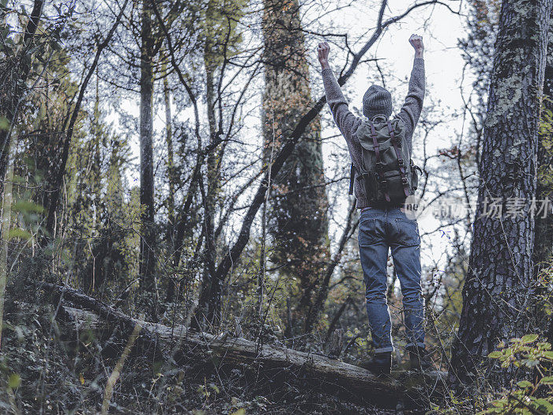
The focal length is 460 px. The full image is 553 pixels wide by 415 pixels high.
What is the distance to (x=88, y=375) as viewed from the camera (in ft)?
11.4

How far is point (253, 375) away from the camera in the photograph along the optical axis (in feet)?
12.7

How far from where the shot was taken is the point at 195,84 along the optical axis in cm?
856

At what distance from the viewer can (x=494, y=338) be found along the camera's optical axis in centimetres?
370

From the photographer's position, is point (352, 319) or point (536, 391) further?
point (352, 319)

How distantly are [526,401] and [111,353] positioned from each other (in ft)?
10.1

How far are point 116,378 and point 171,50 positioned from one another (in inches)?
202

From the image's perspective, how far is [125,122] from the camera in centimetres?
1294

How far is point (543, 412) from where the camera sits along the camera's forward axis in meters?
2.15

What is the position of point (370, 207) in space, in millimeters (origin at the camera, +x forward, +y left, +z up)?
(3814, -766, 0)

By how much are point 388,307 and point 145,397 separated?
194 centimetres

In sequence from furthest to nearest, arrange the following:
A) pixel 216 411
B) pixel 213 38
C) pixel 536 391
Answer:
1. pixel 213 38
2. pixel 216 411
3. pixel 536 391

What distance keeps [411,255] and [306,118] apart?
336cm

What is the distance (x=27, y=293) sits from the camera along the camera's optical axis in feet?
11.8

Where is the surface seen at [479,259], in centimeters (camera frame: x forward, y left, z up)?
(402, -174, -45)

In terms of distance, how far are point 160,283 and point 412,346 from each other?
12.4 ft

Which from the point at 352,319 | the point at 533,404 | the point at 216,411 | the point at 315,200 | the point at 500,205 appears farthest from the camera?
the point at 352,319

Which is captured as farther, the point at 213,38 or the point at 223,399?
the point at 213,38

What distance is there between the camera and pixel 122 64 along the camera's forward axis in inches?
349

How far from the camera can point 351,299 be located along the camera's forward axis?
468 inches

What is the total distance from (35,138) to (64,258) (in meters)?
4.84

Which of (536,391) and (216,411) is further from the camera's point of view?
(216,411)

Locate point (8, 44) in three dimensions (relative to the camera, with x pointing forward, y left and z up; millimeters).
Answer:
(3882, 2286, 1387)
